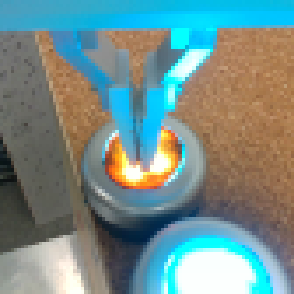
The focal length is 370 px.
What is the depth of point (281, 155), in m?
0.242
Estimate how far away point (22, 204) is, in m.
1.690
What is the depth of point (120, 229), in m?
0.190
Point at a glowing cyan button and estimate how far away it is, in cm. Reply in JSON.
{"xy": [208, 264], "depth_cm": 14.9}
